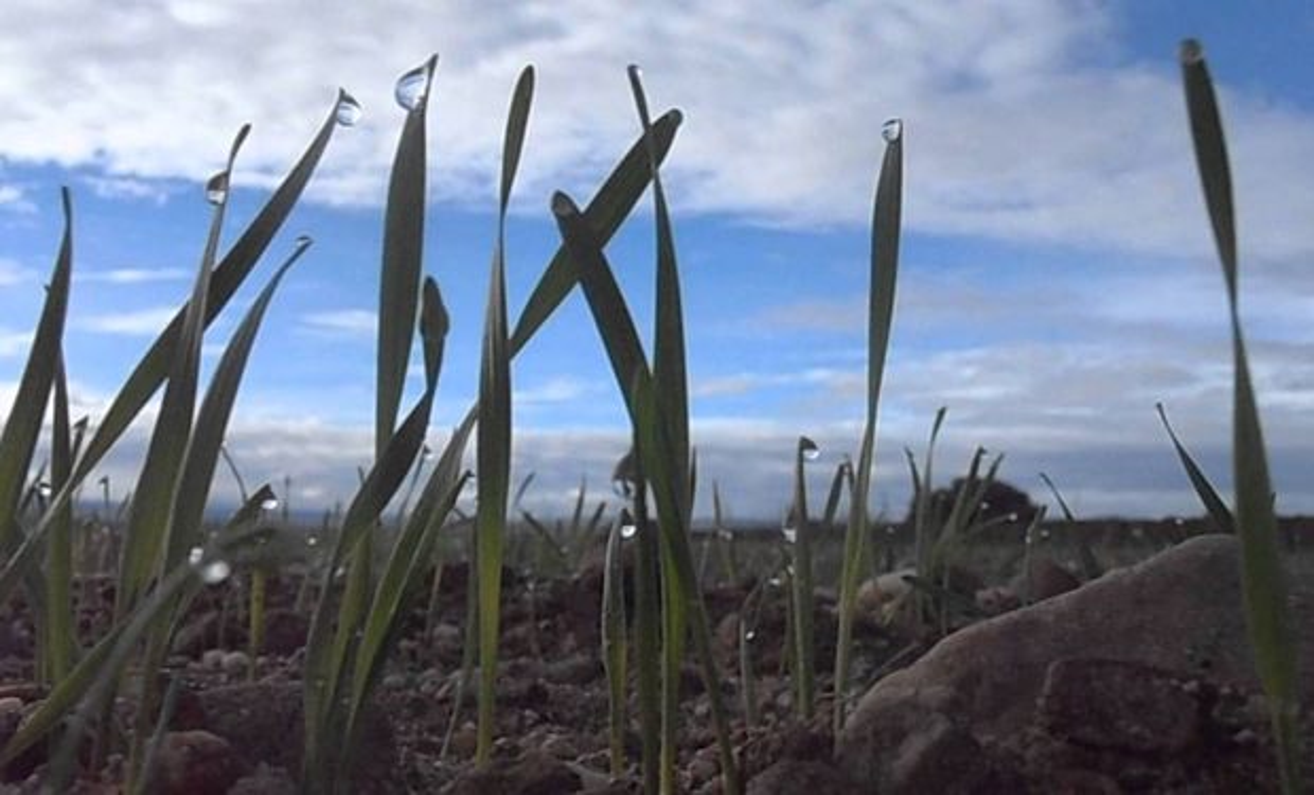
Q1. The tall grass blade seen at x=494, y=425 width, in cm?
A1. roughly 0.3 cm

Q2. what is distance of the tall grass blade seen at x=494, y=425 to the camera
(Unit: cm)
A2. roughly 34.4 cm

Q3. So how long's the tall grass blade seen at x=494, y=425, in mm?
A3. roughly 90 mm

